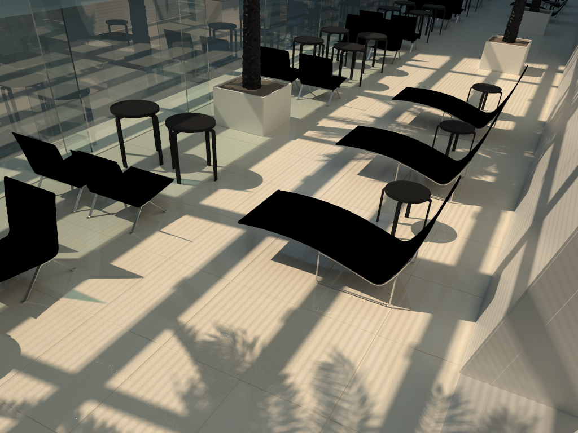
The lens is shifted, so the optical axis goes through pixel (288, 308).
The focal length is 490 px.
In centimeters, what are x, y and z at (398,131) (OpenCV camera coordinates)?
(199, -323, 897)

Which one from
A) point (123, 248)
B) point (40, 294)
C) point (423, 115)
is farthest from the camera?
point (423, 115)

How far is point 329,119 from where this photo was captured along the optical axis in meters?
9.25

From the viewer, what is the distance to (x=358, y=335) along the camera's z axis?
4.67m

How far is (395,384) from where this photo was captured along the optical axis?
4220mm

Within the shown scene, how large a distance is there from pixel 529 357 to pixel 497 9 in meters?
22.2

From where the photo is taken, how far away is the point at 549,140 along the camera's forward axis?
7.43 metres

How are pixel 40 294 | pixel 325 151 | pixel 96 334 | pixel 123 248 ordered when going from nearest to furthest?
pixel 96 334, pixel 40 294, pixel 123 248, pixel 325 151

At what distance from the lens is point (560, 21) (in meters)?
19.1

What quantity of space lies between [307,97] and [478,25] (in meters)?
11.5

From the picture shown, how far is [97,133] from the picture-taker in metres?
7.41

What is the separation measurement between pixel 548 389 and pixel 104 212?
5307 mm

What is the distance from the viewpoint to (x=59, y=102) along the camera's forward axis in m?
6.54

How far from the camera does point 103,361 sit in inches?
167

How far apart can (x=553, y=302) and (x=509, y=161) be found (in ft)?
17.7

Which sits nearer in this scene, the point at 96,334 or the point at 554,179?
the point at 96,334

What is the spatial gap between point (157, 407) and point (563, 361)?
10.5 feet

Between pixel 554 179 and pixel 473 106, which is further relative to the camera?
pixel 473 106

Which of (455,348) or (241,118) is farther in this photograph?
(241,118)

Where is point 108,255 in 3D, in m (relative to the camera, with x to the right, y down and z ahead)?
(-2.01, -0.58, 5.49)

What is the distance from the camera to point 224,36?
935 centimetres

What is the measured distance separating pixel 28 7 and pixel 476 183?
6.36 m

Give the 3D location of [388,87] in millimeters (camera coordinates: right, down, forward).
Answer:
(2249, -4991, 11107)
